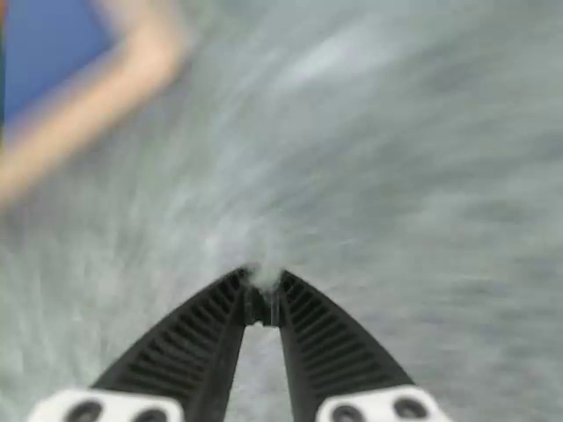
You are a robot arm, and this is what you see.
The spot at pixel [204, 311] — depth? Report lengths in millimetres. 105
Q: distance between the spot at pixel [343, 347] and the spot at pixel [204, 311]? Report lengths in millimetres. 37
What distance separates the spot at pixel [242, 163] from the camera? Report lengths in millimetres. 141
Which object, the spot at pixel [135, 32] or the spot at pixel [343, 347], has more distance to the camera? spot at pixel [135, 32]
